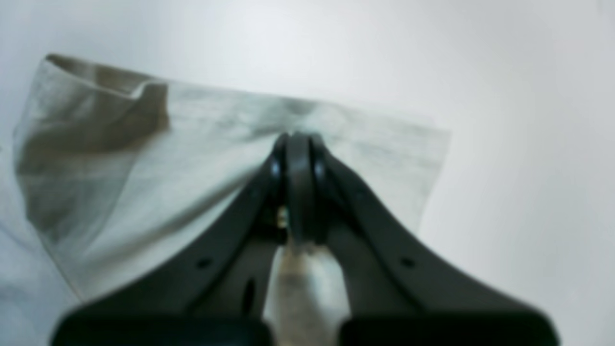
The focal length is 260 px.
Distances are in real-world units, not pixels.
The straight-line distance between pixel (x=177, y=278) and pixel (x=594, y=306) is 172 mm.
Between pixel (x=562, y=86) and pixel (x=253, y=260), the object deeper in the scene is pixel (x=562, y=86).
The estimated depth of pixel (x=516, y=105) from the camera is 111 mm.
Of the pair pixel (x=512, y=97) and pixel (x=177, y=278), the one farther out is pixel (x=512, y=97).
